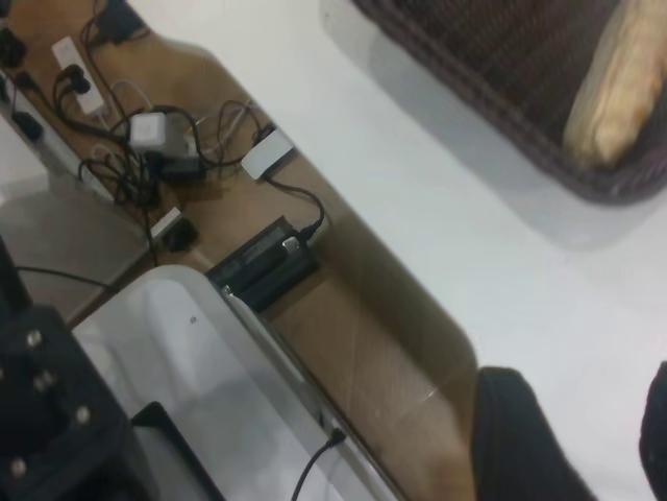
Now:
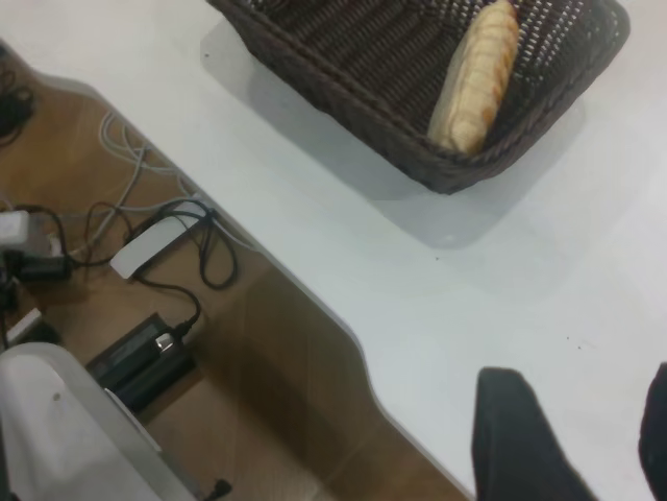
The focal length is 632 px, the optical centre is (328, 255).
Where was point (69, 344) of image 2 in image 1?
[206, 241]
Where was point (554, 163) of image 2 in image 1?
out of view
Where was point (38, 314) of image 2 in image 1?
[177, 213]
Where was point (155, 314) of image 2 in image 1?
[282, 217]
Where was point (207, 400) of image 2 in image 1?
[330, 300]
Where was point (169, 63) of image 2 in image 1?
[289, 24]
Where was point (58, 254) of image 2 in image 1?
[194, 153]
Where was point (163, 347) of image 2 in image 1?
[289, 249]
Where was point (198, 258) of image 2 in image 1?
hidden
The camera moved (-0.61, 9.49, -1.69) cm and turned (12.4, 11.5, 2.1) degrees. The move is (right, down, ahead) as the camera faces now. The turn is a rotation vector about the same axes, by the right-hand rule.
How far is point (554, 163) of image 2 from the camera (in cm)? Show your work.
In image 1: out of view, so can't triangulate
Estimated depth: about 50.5 cm
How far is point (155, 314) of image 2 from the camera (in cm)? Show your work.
In image 1: (282, 217)
Lens distortion: small
Without the rotation = (282, 217) rotated by (-12.4, -11.5, -2.1) degrees = (150, 360)
Parallax in y = 360 - 314 = 46 px
Pixels from centre = 360 - 255 = 105 px
Depth = (focal length * move down - pixels from centre * move ahead) / parallax = (632 * 9.49 - 105 * (-1.69)) / 46 = (5997.68 - (-177.45)) / 46 = 6175.13 / 46 = 134.2 cm
